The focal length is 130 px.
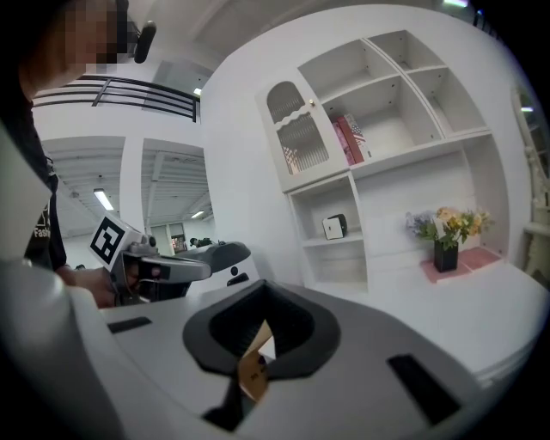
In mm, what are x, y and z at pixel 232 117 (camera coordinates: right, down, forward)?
(-379, -1052, 1101)

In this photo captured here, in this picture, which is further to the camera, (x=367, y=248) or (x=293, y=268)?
(x=293, y=268)

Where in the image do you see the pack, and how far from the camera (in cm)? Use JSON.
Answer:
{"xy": [335, 226], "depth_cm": 49.1}

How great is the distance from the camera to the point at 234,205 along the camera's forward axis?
123.1cm

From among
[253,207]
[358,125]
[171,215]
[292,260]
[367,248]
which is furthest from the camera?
[171,215]

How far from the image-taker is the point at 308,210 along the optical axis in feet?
2.39

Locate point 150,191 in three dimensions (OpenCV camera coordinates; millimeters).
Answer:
(-2544, -617, 2177)

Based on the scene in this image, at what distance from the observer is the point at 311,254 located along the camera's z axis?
646 millimetres

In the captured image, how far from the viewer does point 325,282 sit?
0.62 metres

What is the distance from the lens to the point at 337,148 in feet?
1.38

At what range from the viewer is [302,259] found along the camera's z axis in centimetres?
59.0

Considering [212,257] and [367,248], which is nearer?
[367,248]

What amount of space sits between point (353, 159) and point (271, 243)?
773 mm

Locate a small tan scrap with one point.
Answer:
[253,369]

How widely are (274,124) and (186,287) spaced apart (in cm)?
72.5

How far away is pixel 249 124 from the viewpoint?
97.2cm

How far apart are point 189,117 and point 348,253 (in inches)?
106.41

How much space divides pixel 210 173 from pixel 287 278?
1444 mm

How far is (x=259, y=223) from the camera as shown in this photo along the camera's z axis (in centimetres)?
105.1
